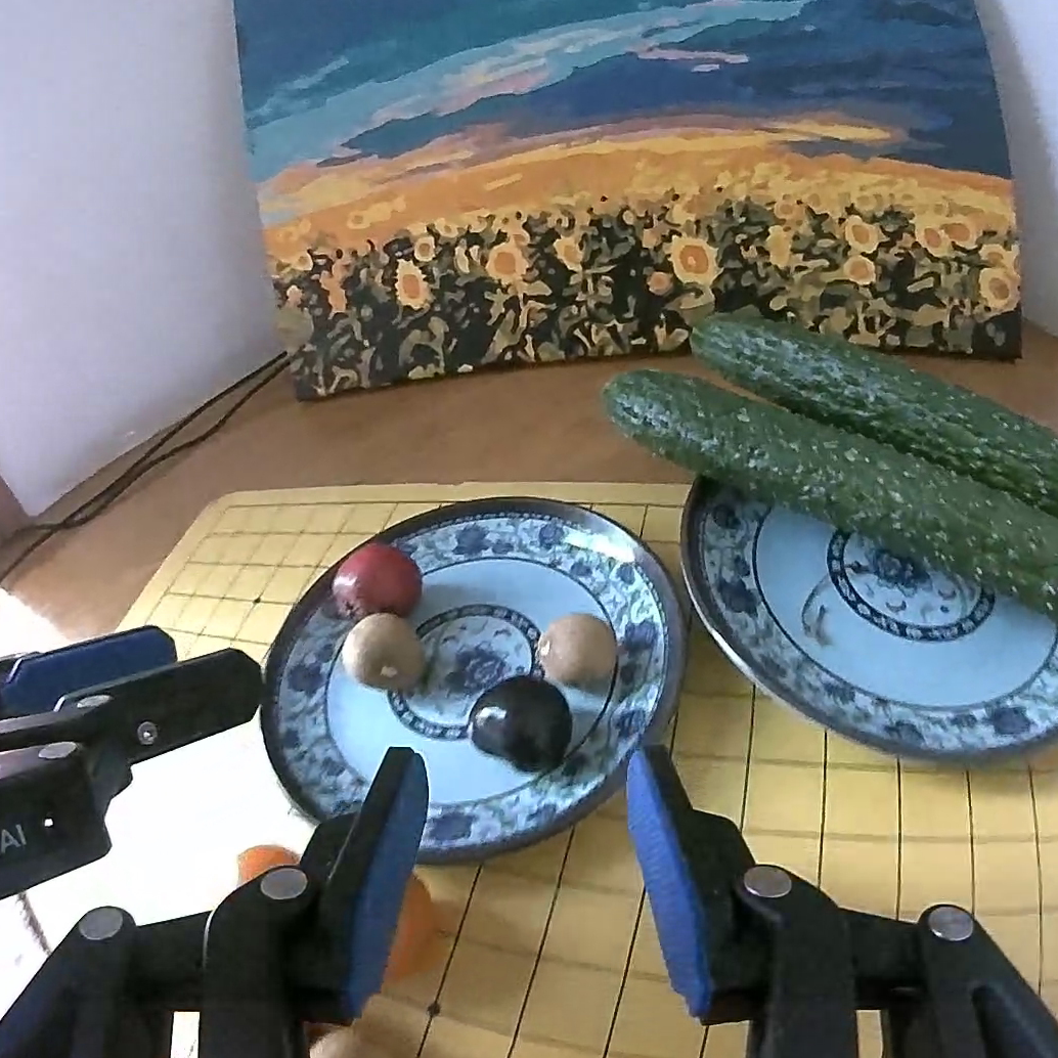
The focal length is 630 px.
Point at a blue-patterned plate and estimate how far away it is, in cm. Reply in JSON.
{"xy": [503, 567], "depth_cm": 24.4}
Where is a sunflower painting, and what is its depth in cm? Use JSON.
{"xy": [531, 137], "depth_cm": 29.5}
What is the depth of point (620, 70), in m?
0.263
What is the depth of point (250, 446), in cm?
39.1
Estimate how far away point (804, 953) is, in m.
0.061
